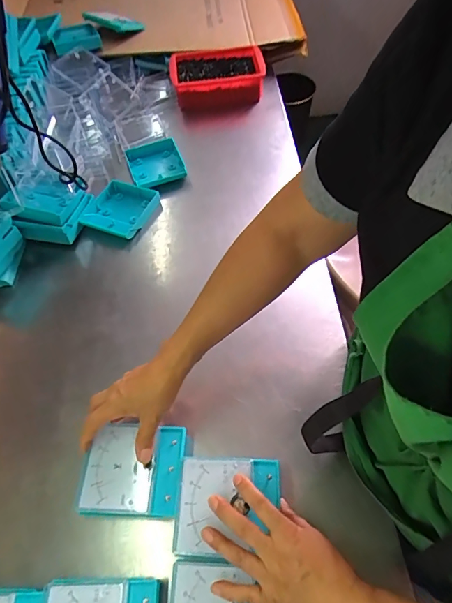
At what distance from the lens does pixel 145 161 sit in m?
0.820

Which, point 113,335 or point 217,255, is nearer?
point 113,335

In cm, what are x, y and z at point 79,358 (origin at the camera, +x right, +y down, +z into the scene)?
(-21.5, 8.3, 59.6)

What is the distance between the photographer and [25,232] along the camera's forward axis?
0.678 m

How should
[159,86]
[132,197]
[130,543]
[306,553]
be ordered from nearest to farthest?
1. [306,553]
2. [130,543]
3. [132,197]
4. [159,86]

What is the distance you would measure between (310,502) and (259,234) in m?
0.416

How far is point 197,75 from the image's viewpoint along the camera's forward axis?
3.009 feet

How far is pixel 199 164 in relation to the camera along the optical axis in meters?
0.814

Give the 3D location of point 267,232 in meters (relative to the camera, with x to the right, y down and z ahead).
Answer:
(0.042, -0.071, 0.416)

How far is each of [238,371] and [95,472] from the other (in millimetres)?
228

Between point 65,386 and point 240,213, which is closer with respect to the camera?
point 65,386

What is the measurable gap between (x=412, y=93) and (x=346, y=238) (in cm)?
19.2

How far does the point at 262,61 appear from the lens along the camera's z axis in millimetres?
913

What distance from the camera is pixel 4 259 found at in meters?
0.638

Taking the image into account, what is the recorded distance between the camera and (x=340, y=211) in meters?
0.355

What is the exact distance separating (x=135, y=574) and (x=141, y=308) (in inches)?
14.11

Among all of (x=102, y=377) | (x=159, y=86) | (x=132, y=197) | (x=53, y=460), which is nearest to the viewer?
(x=53, y=460)

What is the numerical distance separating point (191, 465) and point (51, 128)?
64.7cm

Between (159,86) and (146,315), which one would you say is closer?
(146,315)

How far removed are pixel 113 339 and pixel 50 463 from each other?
187mm

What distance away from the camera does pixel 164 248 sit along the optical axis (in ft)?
2.297

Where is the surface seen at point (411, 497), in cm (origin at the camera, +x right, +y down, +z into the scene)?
(17.7, 18.7, 38.9)

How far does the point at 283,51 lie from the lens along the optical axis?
0.961 meters
